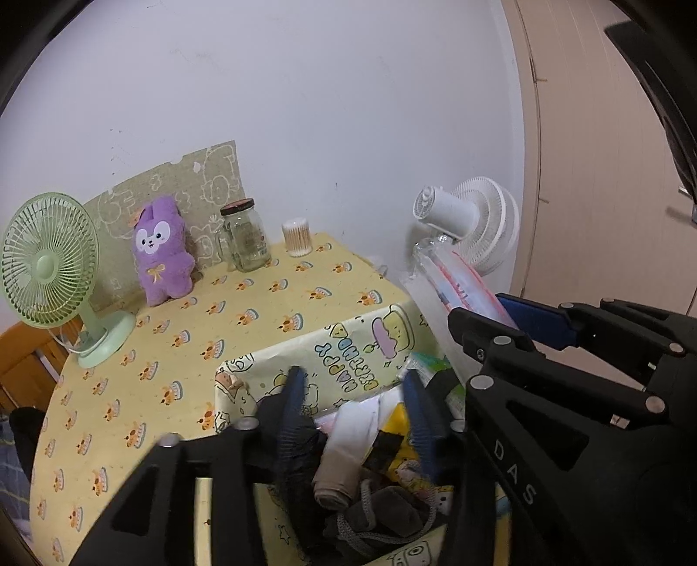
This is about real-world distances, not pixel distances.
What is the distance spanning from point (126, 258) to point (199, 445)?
0.657 metres

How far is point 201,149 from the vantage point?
449mm

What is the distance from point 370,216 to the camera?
28.06 inches

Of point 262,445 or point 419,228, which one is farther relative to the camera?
point 419,228

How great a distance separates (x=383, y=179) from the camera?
2.206ft

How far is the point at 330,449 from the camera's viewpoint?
0.509ft

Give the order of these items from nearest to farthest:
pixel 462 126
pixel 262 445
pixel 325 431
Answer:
pixel 262 445
pixel 325 431
pixel 462 126

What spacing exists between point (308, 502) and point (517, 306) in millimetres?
161

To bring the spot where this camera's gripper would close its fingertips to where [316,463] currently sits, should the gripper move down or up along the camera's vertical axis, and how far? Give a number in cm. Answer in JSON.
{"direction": "down", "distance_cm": 6.6}

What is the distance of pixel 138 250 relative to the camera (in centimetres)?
42.1

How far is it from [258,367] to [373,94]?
0.701 m

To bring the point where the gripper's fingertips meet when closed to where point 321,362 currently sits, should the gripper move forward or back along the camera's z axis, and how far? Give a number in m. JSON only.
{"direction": "forward", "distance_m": 0.056}

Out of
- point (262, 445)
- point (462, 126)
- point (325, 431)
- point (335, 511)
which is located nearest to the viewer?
point (262, 445)

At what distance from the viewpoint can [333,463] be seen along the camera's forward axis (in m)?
0.143

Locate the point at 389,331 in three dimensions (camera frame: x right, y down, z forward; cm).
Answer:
(2.8, 2.0, 19.9)

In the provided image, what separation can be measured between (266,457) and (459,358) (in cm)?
10.2

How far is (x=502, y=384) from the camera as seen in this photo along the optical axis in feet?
0.219

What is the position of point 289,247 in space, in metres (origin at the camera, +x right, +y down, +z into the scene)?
(-0.132, -0.122, 0.554)

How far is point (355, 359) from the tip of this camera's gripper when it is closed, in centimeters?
6.9

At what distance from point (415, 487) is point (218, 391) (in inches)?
5.18

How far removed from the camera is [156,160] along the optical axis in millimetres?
409

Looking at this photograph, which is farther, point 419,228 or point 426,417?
point 419,228

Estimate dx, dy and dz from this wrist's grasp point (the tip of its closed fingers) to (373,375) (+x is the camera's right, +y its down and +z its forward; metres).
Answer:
(0.018, 0.023, 0.082)

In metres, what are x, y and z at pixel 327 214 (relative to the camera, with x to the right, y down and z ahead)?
(-0.061, -0.231, 0.659)

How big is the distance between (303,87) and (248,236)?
38.4 cm

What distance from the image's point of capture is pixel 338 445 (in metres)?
0.160

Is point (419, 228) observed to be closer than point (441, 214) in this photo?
No
